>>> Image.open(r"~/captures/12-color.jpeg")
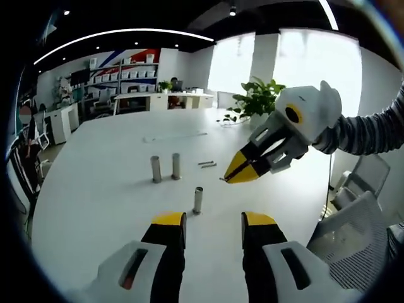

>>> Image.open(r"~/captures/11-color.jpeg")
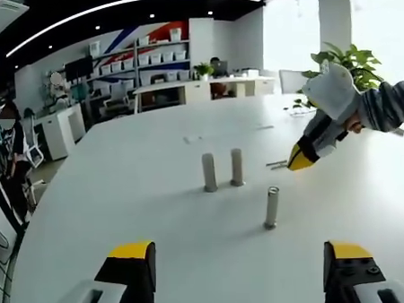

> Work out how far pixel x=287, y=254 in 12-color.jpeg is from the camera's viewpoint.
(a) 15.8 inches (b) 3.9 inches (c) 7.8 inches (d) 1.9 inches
d
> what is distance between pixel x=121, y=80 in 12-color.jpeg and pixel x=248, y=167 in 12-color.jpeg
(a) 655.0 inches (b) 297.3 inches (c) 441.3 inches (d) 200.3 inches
d
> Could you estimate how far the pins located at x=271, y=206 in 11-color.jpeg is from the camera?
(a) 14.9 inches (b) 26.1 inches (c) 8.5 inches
c
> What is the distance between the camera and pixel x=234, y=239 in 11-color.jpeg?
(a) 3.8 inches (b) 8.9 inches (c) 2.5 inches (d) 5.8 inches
b
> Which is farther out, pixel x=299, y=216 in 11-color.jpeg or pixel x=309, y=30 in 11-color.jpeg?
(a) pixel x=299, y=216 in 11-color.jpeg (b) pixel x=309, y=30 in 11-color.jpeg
b
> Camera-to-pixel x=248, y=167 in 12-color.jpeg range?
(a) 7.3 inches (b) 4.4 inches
a
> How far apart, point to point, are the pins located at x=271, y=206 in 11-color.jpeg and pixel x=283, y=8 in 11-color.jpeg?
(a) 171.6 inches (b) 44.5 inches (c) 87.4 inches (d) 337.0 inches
a
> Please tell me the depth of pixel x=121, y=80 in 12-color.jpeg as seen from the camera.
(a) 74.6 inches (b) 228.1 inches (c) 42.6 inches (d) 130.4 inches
d
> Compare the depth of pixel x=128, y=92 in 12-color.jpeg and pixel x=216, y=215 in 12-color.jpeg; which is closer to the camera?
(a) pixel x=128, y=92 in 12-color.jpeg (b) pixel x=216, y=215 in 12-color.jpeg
b
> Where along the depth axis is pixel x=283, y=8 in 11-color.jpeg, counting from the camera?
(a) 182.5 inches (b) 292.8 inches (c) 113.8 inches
c
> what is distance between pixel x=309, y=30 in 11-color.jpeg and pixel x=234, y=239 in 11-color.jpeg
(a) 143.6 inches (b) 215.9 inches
a
